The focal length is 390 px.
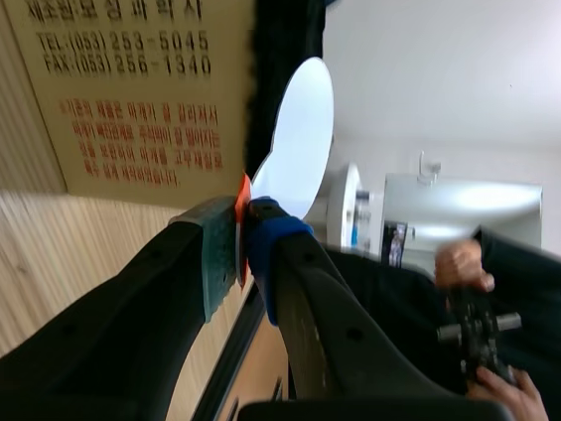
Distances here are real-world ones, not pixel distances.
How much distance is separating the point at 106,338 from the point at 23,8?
0.142m

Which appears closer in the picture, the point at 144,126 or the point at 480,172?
the point at 144,126

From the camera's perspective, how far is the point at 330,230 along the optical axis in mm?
2177

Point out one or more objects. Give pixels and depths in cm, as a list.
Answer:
- disc (299, 140): 16.5 cm
- handle (242, 226): 11.4 cm

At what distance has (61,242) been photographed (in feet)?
0.620

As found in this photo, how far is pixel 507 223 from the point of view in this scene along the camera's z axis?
2.542m

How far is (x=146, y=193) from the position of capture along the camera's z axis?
0.168 meters

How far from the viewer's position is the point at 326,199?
234.2cm

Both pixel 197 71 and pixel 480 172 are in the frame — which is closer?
pixel 197 71

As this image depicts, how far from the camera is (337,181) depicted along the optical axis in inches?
85.09

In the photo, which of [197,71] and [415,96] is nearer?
[197,71]

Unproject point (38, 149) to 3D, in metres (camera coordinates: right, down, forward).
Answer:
(-0.107, -0.027, 0.170)

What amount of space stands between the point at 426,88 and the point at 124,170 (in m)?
1.837

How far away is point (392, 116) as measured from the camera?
82.23 inches

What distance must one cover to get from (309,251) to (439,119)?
2.170 metres

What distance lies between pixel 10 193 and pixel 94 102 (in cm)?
5.3

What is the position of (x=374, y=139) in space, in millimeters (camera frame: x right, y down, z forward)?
(596, -449, 2449)

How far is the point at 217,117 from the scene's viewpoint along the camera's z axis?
5.47 inches
